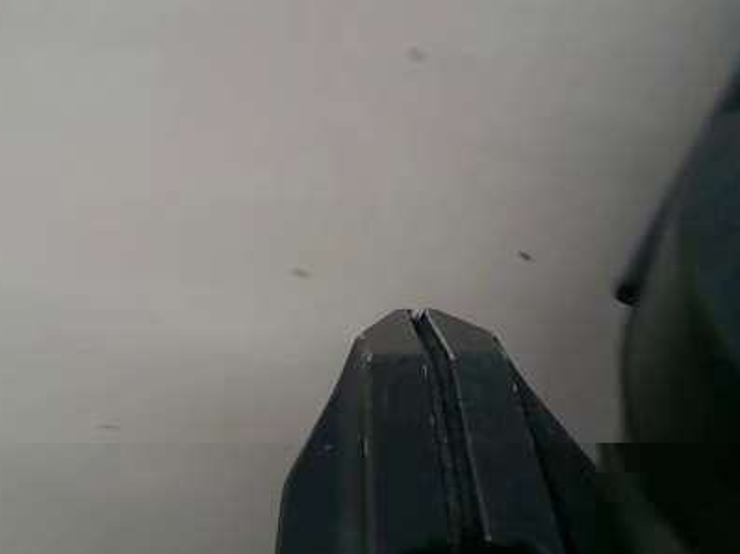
The spot at (306,297) is at a depth of 124 mm.
The spot at (447,528) is at a depth of 60 mm.
The spot at (306,541) is at a depth of 60 mm.
The spot at (410,362) is at a depth of 75 mm.
The spot at (451,445) is at a depth of 66 mm.
The spot at (399,56) is at a depth of 162 mm.
The segment joining the spot at (399,56) and the spot at (496,378) has a length of 106 mm.
